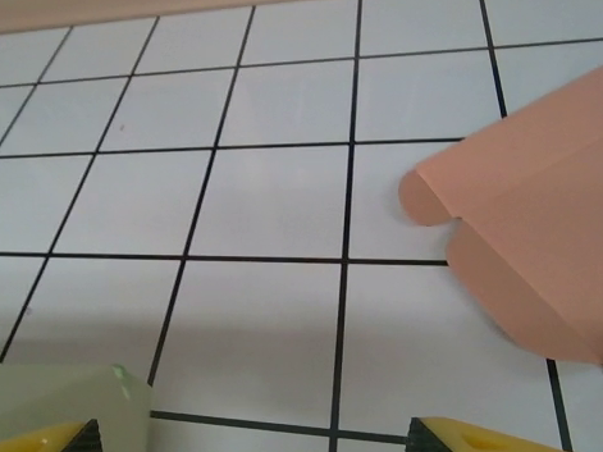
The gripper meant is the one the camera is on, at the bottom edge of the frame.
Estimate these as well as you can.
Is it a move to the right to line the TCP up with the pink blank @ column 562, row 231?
yes
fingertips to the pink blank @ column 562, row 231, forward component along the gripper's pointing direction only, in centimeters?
approximately 18.2 centimeters
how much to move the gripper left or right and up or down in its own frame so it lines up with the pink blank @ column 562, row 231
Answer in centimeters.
17.0 centimeters to the right; 3.4 centimeters down
